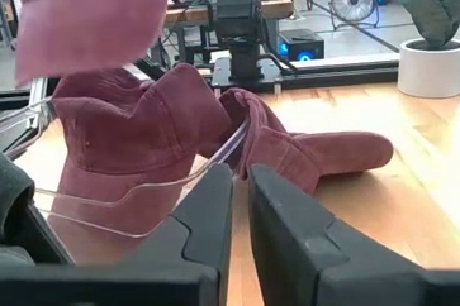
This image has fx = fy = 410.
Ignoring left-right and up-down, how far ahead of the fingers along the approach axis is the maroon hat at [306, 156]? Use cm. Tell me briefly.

Approx. 26.3 cm.

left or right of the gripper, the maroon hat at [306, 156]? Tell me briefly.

Going by the photo, right.

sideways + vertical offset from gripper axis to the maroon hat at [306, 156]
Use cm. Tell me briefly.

Move 9.3 cm to the right and 11.1 cm down.

